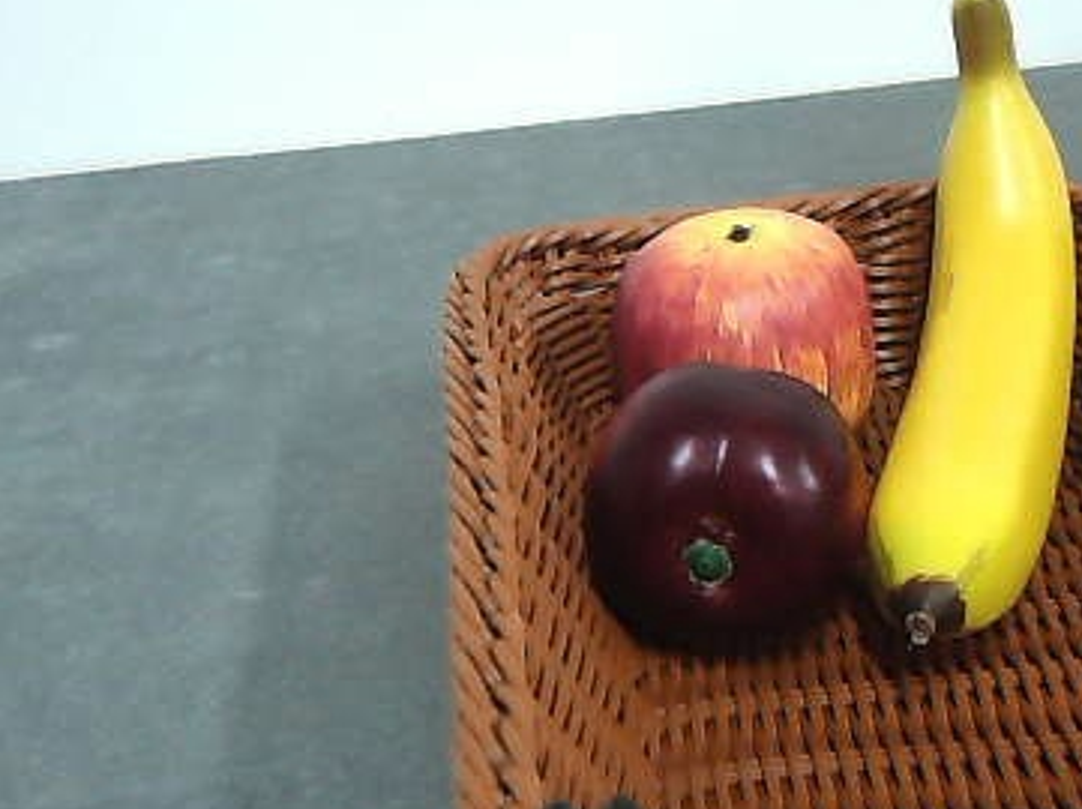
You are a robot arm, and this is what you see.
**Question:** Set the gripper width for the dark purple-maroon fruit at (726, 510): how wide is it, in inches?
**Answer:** 2.4

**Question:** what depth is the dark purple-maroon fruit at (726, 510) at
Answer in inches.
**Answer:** 11.4

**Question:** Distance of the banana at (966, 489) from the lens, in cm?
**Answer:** 29.6

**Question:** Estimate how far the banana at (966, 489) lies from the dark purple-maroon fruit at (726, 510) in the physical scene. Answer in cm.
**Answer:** 5.3

